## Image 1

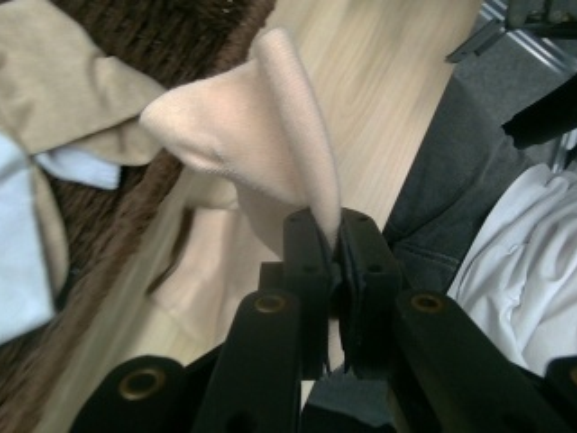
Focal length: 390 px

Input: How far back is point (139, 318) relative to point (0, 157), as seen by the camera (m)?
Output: Around 0.039 m, I think.
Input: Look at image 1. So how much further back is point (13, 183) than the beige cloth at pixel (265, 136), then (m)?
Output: It's 0.107 m farther away.
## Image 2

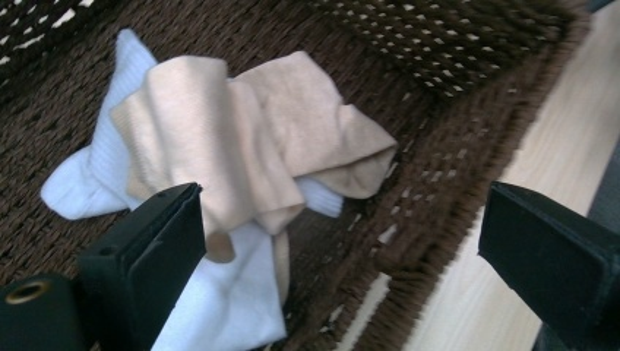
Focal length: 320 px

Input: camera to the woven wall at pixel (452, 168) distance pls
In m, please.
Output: The depth is 0.162 m.
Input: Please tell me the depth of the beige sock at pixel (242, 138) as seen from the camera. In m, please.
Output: 0.181 m from the camera.
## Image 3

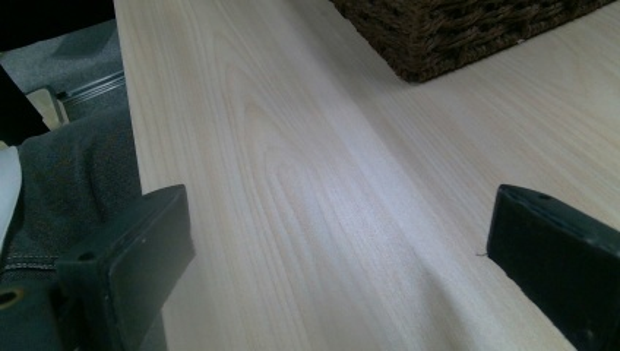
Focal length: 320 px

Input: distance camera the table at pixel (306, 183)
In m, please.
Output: It's 0.159 m away.
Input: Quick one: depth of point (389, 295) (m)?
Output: 0.127 m from the camera.
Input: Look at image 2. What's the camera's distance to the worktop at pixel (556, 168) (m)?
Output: I'd say 0.280 m.
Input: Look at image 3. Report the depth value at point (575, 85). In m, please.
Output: Depth: 0.173 m.
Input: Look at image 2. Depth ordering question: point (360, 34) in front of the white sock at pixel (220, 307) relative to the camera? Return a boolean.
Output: false
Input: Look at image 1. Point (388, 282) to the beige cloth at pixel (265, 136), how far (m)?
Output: I get 0.058 m.
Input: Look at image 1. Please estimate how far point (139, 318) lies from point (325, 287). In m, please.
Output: Best guess: 0.211 m.
